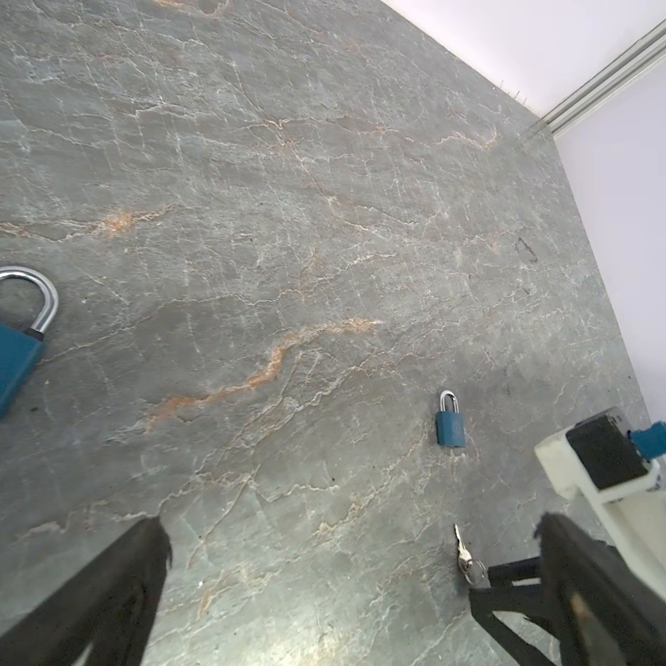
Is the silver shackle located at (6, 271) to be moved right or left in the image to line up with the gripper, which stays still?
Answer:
right
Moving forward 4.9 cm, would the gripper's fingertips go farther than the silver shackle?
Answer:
nope
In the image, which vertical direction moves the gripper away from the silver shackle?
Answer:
down
